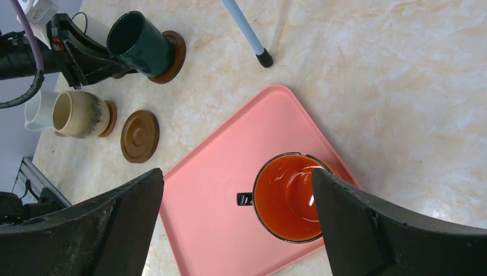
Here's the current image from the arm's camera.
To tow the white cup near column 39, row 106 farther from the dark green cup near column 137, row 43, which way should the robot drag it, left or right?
left
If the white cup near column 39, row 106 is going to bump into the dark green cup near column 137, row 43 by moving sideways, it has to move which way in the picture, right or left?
right
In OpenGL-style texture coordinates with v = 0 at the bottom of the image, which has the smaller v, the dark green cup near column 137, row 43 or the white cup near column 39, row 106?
the white cup
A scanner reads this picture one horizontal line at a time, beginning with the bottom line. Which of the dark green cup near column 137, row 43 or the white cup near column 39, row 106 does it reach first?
the white cup
